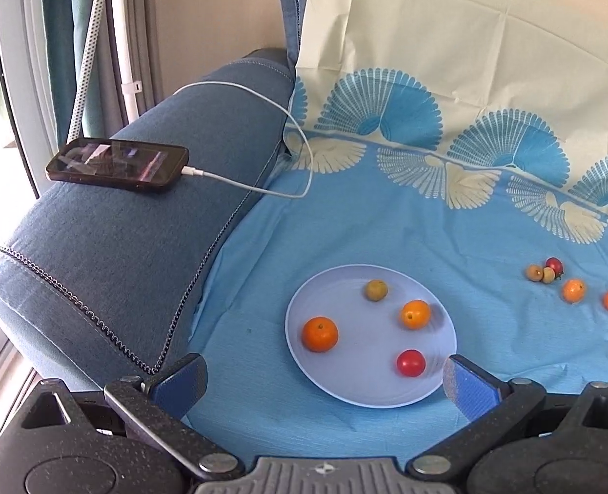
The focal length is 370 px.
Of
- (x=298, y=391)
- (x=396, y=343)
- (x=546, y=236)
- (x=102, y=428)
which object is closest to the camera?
(x=102, y=428)

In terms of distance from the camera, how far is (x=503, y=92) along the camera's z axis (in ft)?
1.958

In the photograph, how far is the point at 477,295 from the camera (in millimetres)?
451

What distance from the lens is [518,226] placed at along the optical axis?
57.5 cm

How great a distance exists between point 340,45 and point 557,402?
0.691 m

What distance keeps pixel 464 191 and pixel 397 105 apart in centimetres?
21.4

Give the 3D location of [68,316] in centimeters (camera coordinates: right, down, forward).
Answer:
(-18.1, 4.9, 23.2)

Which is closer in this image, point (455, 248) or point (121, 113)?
point (455, 248)

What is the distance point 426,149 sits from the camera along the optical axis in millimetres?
693

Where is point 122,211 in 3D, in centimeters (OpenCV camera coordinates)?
(-17.1, -3.6, 31.1)

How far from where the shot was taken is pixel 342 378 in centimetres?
35.3

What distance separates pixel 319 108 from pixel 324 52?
0.112 m

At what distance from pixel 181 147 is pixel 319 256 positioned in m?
0.231

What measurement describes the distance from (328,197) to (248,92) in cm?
22.3

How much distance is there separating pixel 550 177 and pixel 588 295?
0.896ft

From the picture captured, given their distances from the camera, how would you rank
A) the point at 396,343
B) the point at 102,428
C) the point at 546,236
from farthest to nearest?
the point at 546,236
the point at 396,343
the point at 102,428

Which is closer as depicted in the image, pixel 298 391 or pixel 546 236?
pixel 298 391

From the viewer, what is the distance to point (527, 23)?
511 millimetres

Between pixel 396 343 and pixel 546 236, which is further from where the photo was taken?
pixel 546 236

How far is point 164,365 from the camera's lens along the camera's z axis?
314 mm

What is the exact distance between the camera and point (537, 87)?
569 mm

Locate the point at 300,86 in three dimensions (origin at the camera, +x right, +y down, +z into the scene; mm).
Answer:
(-10, -315, 663)

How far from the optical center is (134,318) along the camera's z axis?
0.287 m
